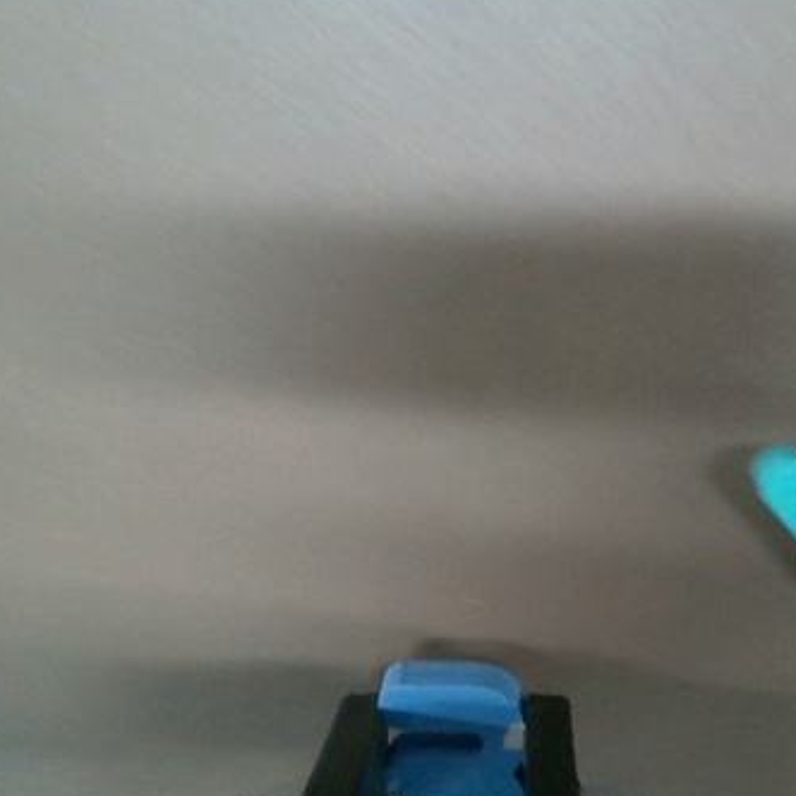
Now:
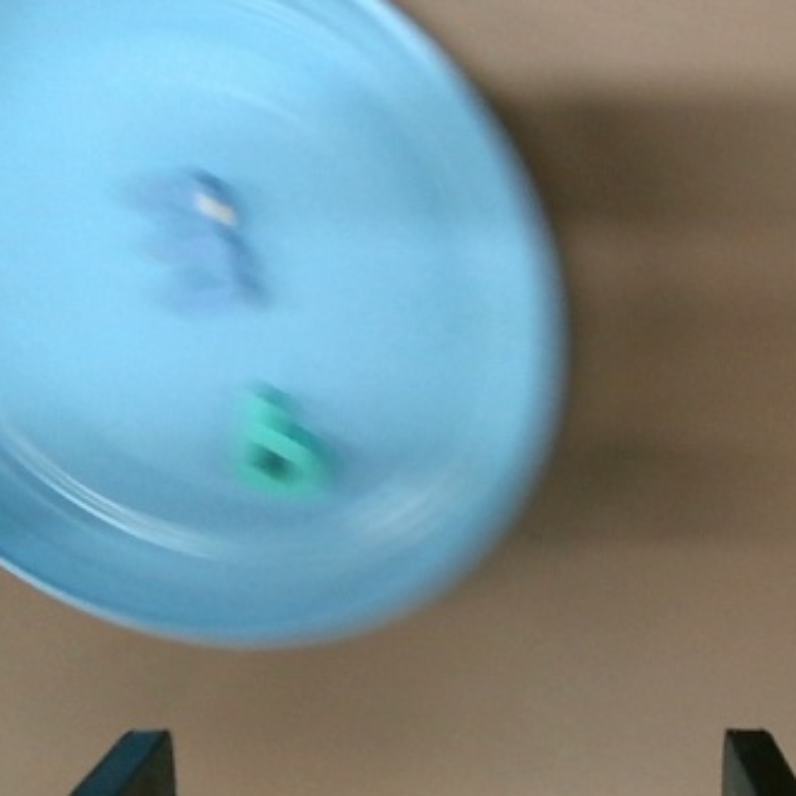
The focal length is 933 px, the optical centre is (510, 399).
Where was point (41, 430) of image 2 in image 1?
out of view
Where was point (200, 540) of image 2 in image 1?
out of view
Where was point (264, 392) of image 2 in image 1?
out of view
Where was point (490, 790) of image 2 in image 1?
out of view
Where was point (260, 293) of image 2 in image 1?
out of view
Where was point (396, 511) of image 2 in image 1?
out of view
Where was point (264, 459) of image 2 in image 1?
out of view
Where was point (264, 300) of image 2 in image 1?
out of view
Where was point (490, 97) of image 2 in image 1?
out of view
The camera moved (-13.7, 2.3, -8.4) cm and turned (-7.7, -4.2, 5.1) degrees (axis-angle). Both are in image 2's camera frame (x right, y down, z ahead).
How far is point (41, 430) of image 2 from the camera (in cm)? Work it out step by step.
Same point in image 1: out of view, so can't triangulate
Depth by eye ≈ 27.4 cm
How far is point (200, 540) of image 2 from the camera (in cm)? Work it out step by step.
Same point in image 1: out of view, so can't triangulate
Depth by eye ≈ 28.2 cm
